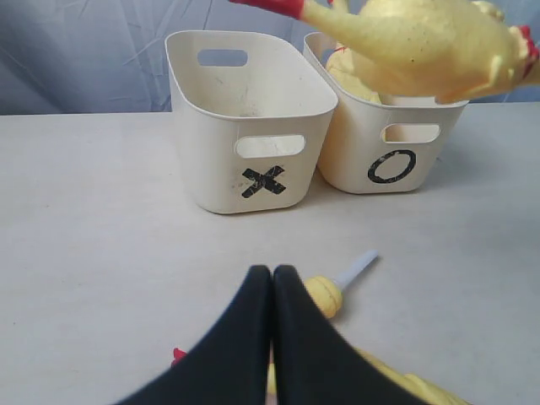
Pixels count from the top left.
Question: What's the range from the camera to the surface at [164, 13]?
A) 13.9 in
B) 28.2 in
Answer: B

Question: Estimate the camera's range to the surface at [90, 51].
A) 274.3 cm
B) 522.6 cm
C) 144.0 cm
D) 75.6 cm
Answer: D

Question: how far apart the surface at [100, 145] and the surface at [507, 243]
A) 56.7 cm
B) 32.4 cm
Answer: A

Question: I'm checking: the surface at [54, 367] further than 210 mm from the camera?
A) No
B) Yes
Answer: B

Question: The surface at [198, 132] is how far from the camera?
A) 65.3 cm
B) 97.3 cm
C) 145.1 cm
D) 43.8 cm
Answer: D

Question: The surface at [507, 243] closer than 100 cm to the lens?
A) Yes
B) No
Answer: A

